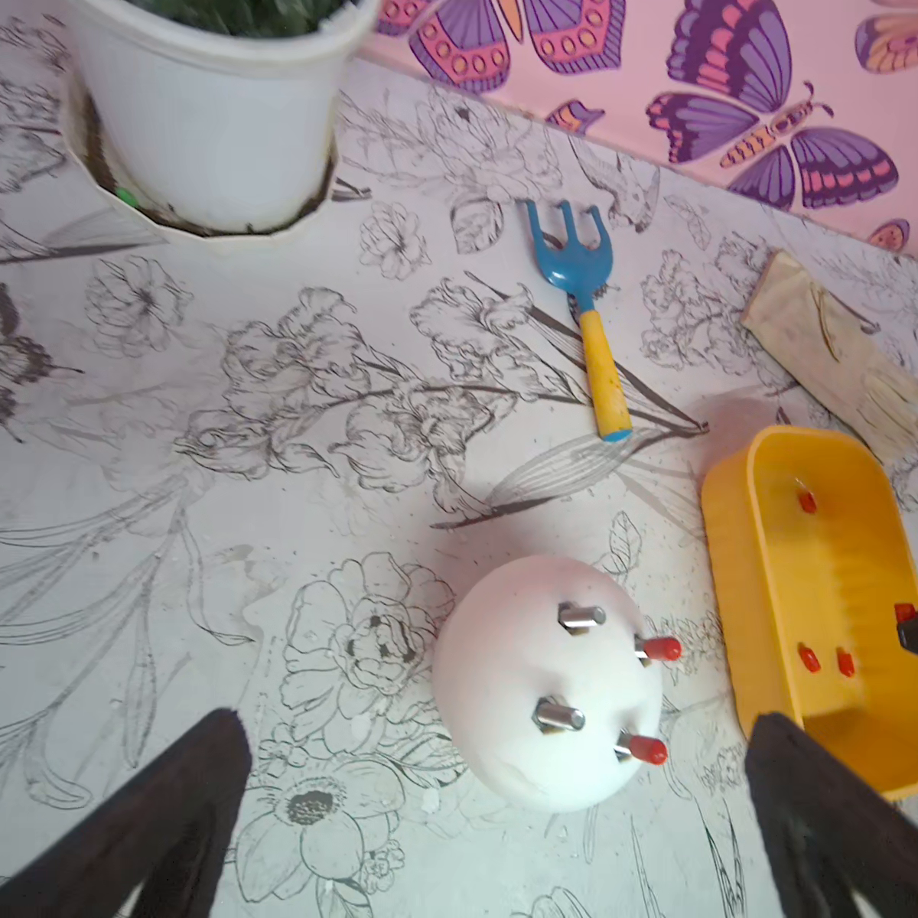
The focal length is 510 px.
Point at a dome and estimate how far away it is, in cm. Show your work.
Pixel: (506, 660)
Endpoints: (474, 775), (635, 603)
Size in the image = √((635 − 474)² + (775 − 603)²) = 236 px
Actual size ≈ 11.0 cm
Depth = focal length × actual size / size in the image = 510 × 11.0 / 236 = 23.8 cm
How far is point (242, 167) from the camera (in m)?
0.29
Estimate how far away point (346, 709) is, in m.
0.29
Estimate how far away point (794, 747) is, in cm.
8.5
